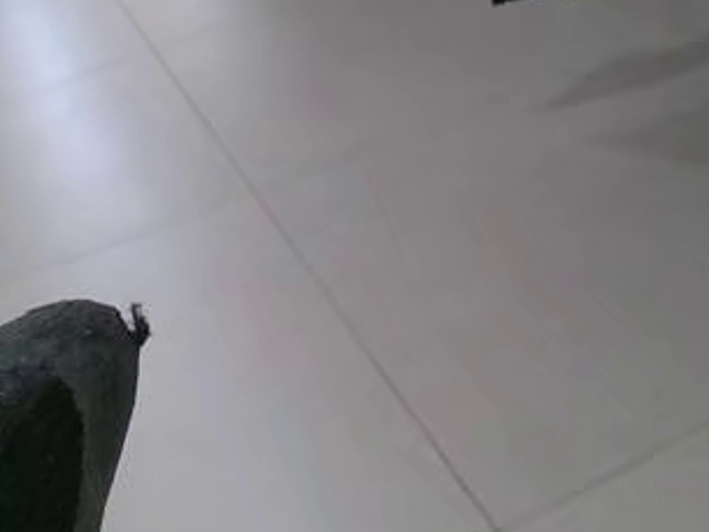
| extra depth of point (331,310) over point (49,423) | 83.3 centimetres. |
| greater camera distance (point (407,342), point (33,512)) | Point (407,342). |
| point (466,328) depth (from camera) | 85.6 centimetres. |
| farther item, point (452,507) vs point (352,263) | Point (352,263). |
